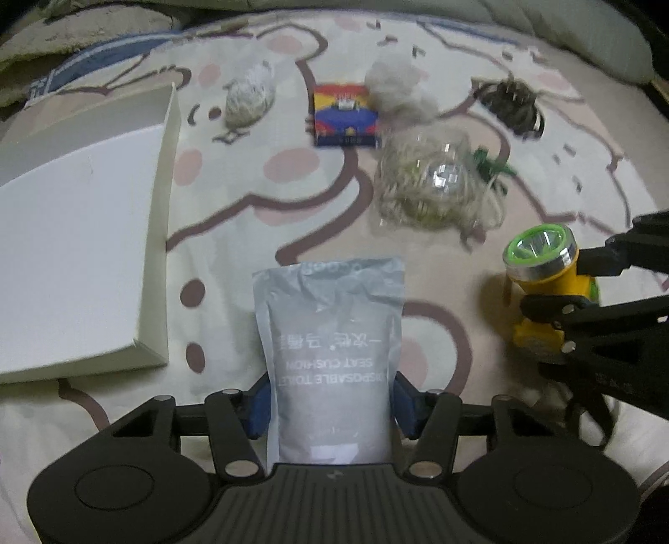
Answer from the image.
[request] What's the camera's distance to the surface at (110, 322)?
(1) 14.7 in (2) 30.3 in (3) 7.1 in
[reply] (3)
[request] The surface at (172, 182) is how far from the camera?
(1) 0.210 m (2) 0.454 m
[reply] (1)
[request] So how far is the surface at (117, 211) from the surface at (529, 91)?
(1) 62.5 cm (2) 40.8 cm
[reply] (2)
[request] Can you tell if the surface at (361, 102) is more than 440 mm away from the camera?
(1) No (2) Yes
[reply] (1)
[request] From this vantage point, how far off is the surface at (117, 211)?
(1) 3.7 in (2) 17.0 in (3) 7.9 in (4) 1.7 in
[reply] (3)
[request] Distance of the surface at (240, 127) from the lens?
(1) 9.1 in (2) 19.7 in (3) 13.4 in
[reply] (1)
